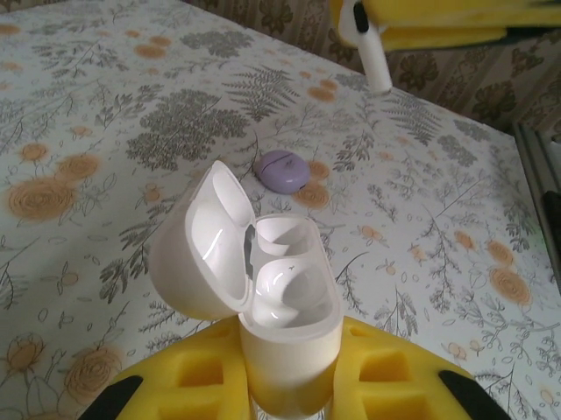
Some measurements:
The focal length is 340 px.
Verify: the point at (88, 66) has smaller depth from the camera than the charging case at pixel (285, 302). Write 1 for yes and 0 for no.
0

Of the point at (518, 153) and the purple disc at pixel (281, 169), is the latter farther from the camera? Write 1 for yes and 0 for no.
0

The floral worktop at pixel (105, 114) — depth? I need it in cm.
33.9 cm

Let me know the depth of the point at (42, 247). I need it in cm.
22.6 cm

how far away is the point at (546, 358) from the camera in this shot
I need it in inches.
10.4 in

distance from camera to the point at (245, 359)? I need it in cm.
6.7 cm

